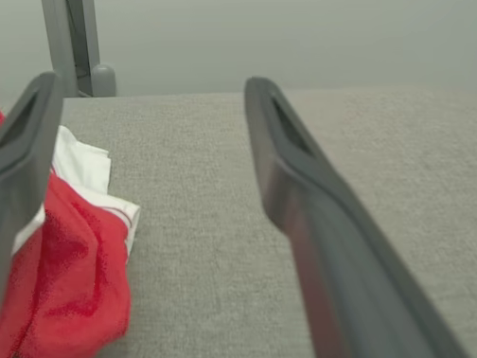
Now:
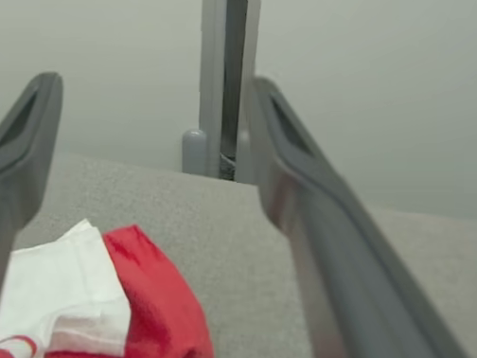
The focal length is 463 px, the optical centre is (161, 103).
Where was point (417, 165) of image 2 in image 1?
[251, 72]
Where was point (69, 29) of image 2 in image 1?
out of view
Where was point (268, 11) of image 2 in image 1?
out of view
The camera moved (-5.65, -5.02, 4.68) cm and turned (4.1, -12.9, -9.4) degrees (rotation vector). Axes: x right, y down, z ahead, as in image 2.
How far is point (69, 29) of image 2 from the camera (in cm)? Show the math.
Match in image 1: out of view, so can't triangulate
Depth by eye ≈ 74.1 cm
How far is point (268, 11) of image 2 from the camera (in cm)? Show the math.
Match in image 1: out of view, so can't triangulate
Depth by eye ≈ 65.9 cm
